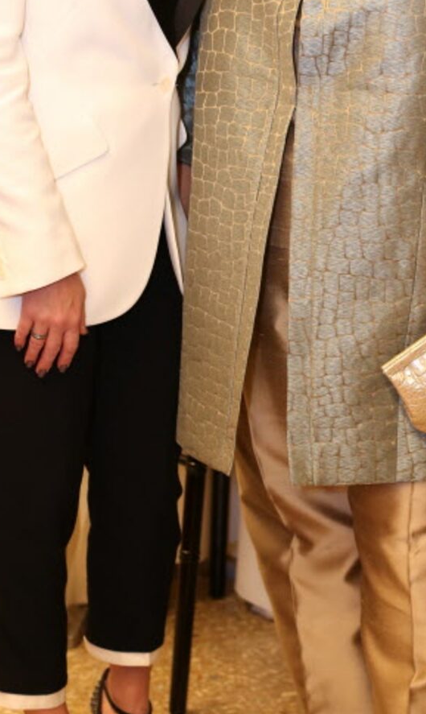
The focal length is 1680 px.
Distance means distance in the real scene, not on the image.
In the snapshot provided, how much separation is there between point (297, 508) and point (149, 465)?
0.20 m

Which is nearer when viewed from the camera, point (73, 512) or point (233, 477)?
point (73, 512)

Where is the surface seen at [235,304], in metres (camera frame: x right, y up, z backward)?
(0.03, 0.06, -2.04)

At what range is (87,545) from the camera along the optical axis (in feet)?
8.44

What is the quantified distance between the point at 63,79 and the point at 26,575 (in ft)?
2.06

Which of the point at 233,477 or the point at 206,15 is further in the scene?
the point at 233,477

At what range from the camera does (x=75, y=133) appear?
77.2 inches

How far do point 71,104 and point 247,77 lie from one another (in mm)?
214

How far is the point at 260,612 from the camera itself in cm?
304

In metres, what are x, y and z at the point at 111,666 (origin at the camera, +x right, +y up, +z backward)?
(-0.14, -0.42, -2.36)

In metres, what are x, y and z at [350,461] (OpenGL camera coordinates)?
(0.16, -0.12, -2.01)

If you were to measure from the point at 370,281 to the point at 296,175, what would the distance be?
0.49ft

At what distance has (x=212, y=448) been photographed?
213 cm

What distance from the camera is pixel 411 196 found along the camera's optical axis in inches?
76.0

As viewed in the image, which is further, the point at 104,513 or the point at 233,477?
the point at 233,477

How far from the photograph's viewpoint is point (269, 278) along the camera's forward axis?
6.76 feet

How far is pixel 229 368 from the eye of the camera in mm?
2073

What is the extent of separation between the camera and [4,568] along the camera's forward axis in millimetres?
2143

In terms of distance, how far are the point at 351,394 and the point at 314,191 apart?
0.25m

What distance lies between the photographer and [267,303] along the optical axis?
208cm

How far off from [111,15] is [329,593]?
0.81 meters
